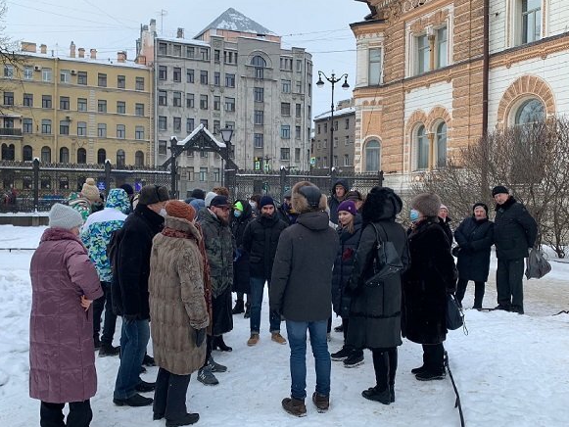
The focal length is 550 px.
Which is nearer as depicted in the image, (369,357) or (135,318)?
(135,318)

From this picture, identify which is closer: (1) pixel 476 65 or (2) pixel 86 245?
(2) pixel 86 245

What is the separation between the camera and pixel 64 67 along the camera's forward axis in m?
63.5

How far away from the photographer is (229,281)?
19.0 feet

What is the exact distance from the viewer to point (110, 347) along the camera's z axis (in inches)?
249

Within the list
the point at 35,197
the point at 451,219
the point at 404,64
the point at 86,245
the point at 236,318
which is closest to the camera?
the point at 86,245

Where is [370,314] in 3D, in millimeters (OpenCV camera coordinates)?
(761, 895, 4840)

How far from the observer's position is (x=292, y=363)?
4729 mm

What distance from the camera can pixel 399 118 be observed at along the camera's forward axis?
90.1ft

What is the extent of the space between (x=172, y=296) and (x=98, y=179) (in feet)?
57.8

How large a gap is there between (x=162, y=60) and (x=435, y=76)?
48.4 metres

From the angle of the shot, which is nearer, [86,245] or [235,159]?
[86,245]

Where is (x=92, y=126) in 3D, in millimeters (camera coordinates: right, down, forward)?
(-22844, -10316, 64977)

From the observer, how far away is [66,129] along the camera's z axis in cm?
6415

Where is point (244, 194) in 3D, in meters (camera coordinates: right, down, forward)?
(-1.59, -0.75, 21.58)

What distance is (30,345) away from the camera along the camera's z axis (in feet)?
13.6

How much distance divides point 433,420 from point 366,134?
1019 inches

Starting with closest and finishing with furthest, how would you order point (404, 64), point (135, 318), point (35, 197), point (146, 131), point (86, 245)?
point (135, 318) < point (86, 245) < point (35, 197) < point (404, 64) < point (146, 131)

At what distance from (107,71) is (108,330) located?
64.7 m

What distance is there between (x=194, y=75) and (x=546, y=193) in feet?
195

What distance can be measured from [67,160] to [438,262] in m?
64.6

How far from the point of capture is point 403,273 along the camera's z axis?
5.23m

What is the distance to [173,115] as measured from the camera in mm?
67884
